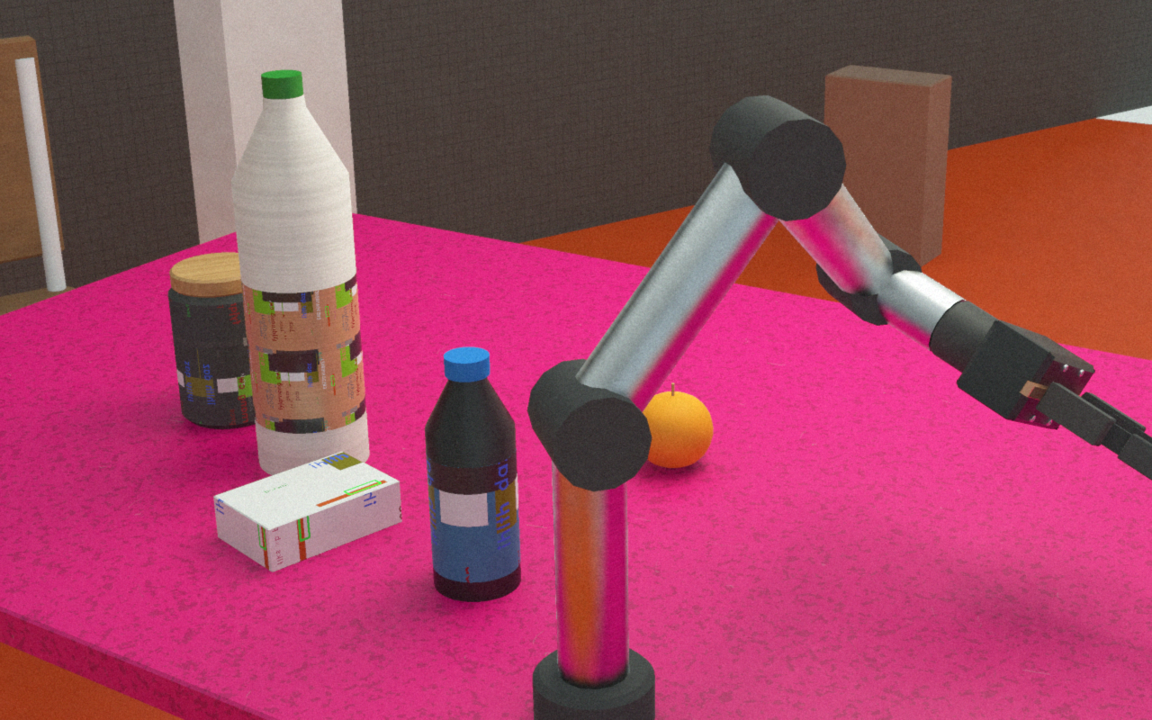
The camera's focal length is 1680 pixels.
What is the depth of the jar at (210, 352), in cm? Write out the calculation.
Physical span ~ 14.6 cm
Opposite edges: (201, 255), (218, 429)
Apparent span = sqrt((218 - 201)**2 + (429 - 255)**2) = 175 px
Depth = focal length * physical span / apparent span = 1680 * 14.6 / 175 = 140.2 cm
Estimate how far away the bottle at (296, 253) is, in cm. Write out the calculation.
Physical span ~ 30.0 cm
Opposite edges: (279, 71), (317, 459)
Apparent span = sqrt((317 - 279)**2 + (459 - 71)**2) = 390 px
Depth = focal length * physical span / apparent span = 1680 * 30.0 / 390 = 129.2 cm
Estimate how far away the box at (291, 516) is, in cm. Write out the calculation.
Physical span ~ 13.1 cm
Opposite edges: (224, 540), (396, 480)
Apparent span = sqrt((396 - 224)**2 + (540 - 480)**2) = 182 px
Depth = focal length * physical span / apparent span = 1680 * 13.1 / 182 = 120.9 cm
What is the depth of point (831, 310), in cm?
164.9
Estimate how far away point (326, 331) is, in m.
1.276
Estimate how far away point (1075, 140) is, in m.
5.184
